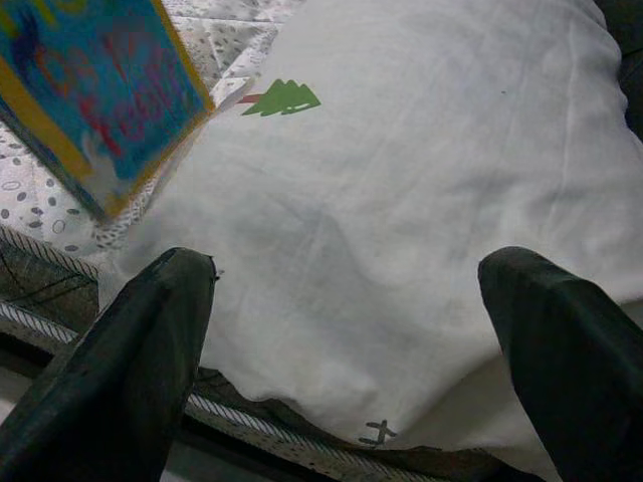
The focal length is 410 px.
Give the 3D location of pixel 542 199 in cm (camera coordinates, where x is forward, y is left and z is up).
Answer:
(21.2, -11.4, 2.0)

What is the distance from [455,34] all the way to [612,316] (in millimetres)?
256

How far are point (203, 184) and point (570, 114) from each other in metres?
0.226

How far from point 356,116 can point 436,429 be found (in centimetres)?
17.9

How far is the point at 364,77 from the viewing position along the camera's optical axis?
0.254m

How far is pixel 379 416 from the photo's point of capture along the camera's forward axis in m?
0.217

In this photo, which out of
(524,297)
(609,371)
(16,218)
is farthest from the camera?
(16,218)

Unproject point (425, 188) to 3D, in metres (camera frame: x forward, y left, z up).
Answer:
(0.216, -0.054, 0.026)

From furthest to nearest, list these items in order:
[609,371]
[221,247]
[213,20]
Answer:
[213,20]
[221,247]
[609,371]

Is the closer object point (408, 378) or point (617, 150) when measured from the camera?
point (408, 378)

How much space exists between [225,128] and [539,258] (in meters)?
0.209

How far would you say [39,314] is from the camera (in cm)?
31.8

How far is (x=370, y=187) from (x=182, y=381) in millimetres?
159

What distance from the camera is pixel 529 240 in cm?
20.3

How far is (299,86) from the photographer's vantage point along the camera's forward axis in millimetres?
263

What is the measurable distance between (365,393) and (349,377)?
1.2 cm

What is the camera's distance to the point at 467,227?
206 mm

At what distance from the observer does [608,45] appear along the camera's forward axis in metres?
0.329

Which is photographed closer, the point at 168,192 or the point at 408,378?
the point at 408,378

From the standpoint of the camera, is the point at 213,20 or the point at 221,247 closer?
the point at 221,247

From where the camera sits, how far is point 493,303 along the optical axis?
9.7 cm

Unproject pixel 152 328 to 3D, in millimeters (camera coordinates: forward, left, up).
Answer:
(67, 28, -15)

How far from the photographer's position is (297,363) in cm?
22.6
